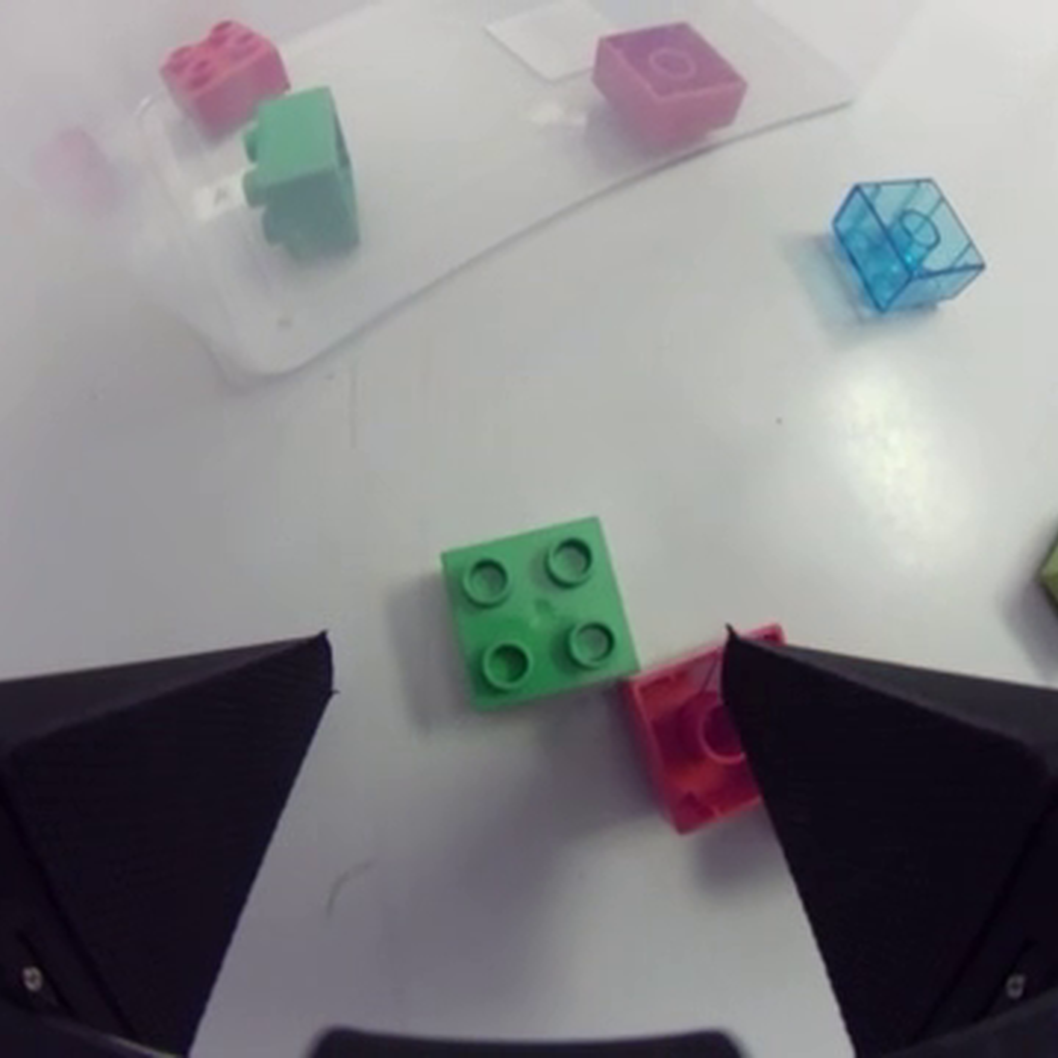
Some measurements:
**Question:** Does the green four-stud brick at (539, 615) have a width larger than 1.7 in?
A: Yes
B: No
**Answer:** B

**Question:** The green four-stud brick at (539, 615) stays put; if you carried the translucent blue brick at (906, 242) there, would you move it right or left across the image?
A: left
B: right
**Answer:** A

**Question:** To get to the translucent blue brick at (906, 242) in this view, which way must the red brick at (697, 739) slide, left or right?
A: right
B: left
**Answer:** A

**Question:** Image-space vertical direction needed to move the translucent blue brick at (906, 242) onto the red brick at (697, 739): up or down?
A: down
B: up
**Answer:** A

